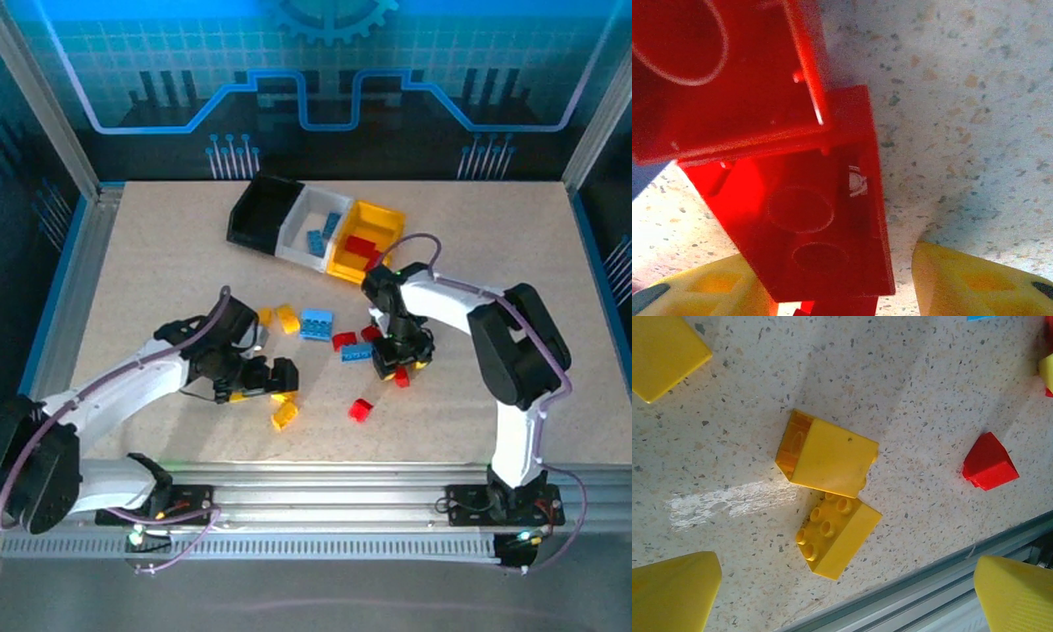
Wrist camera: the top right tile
which is nearer, point x=1036, y=224 or the red brick seen at x=808, y=217
A: point x=1036, y=224
B: the red brick seen at x=808, y=217
B
which is nearer, point x=947, y=259 or point x=881, y=208
A: point x=947, y=259
B: point x=881, y=208
B
which is nearer, point x=886, y=30 or point x=995, y=239
A: point x=886, y=30
B: point x=995, y=239
A
